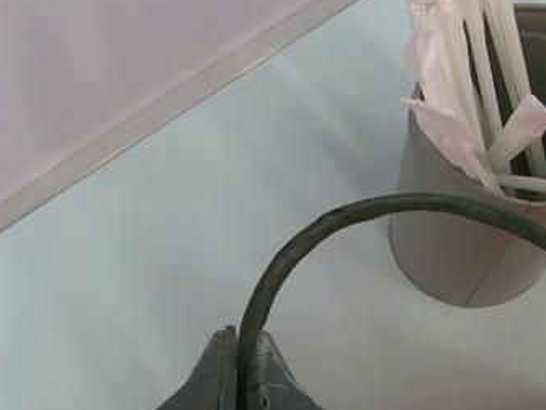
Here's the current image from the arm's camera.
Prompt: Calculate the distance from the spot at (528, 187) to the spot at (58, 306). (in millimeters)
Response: Around 316 mm, point to point.

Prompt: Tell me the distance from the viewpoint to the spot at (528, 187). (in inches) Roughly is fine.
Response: It's about 11 in away.

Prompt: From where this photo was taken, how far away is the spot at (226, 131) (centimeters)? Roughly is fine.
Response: I'd say 49 cm.

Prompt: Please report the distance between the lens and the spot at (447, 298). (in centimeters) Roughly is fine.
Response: 41 cm from the camera.

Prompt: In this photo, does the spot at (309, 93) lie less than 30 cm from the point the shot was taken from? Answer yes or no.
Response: no

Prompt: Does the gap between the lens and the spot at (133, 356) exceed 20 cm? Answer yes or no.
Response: yes

